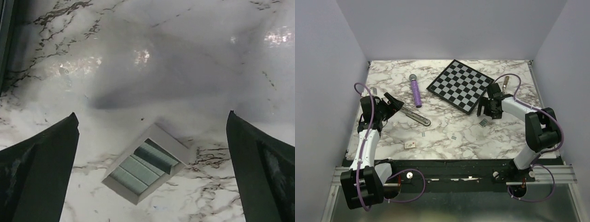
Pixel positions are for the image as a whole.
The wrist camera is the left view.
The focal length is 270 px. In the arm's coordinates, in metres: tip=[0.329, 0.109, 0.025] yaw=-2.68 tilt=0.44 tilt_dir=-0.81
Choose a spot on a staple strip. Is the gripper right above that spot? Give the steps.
Staple strip: at (147, 162)
Going straight down, the gripper lands at: (155, 112)
Offset right in the image ≈ -0.005 m
Offset up in the image ≈ -0.038 m
Image right, in the arm's axes = (cos(yaw), sin(yaw)) = (cos(-2.68), sin(-2.68)) = (-0.895, -0.445)
Image up, in the arm's axes = (-sin(yaw), cos(yaw)) = (0.445, -0.895)
Move = offset right × image right + offset up × image up = -0.005 × (-0.895, -0.445) + (-0.038) × (0.445, -0.895) = (-0.012, 0.036) m
Target = tip + move = (0.329, 0.109) + (-0.012, 0.036) = (0.317, 0.145) m
Distance to move = √((-0.012)² + 0.036²) = 0.038 m
Lined up (within 0.02 m)? 0.038 ≥ 0.02, so no
